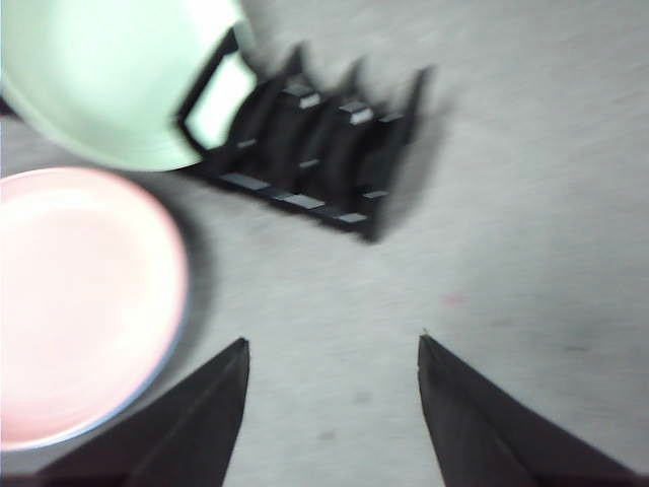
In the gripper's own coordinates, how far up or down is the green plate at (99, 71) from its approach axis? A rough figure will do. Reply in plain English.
For the arm to point straight at the green plate at (99, 71), its up/down shift in the gripper's own frame is 7 centimeters up.

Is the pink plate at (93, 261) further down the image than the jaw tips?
No.

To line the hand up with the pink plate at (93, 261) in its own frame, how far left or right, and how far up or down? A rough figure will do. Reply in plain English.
The sideways and vertical offset from the gripper's axis to the pink plate at (93, 261) is 19 centimeters left and 7 centimeters down.

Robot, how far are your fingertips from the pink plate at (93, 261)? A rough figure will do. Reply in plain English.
The pink plate at (93, 261) sits 30 centimeters from the gripper's fingertips.

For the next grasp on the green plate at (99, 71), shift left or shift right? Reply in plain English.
With respect to the fingers, the green plate at (99, 71) is located on the left.

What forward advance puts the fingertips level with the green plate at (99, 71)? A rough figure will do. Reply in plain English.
The forward offset of the green plate at (99, 71) from the gripper's fingertips along the tool axis is 26 centimeters.

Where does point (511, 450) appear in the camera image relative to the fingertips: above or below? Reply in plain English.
Point (511, 450) appears below the fingertips in the camera image.

